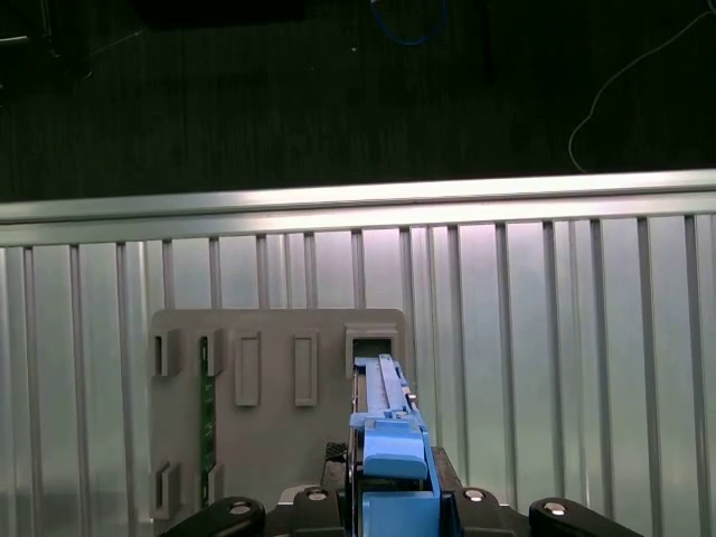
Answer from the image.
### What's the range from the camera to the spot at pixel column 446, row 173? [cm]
117.9

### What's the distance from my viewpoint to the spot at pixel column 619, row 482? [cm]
36.7

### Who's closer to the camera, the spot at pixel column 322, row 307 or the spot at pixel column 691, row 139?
spot at pixel column 322, row 307

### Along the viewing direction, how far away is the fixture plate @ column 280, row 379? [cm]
35.5

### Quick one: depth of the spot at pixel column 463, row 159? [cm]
117.9

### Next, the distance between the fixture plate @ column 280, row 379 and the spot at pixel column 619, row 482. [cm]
29.6

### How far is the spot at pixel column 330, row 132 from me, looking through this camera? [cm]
117.4

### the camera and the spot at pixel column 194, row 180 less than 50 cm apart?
No.

